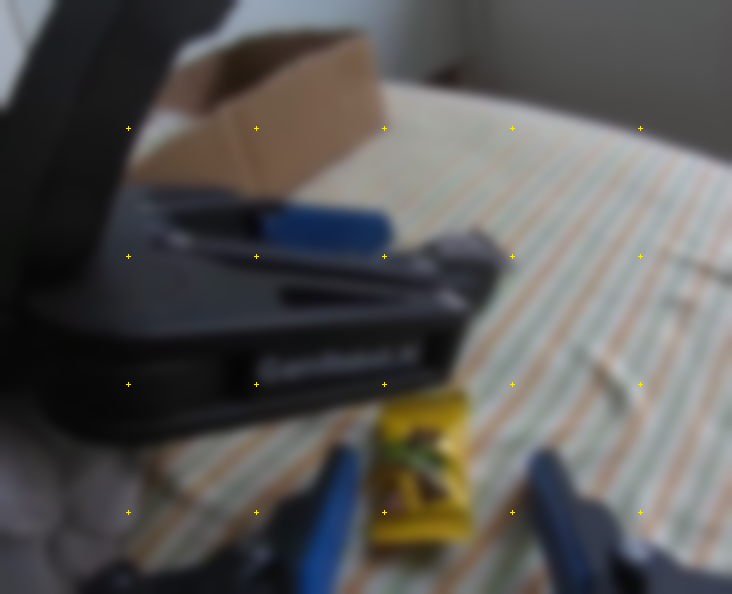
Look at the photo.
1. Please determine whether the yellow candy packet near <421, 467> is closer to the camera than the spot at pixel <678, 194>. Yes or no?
yes
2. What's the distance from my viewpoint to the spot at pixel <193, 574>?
~7.3 cm
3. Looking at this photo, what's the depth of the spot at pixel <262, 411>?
~7.1 cm
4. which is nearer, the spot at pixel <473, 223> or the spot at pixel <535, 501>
the spot at pixel <535, 501>
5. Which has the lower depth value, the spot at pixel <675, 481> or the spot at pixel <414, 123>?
the spot at pixel <675, 481>
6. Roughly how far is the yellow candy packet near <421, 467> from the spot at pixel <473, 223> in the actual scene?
~11.4 cm
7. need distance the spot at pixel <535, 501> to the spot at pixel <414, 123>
~23.2 cm
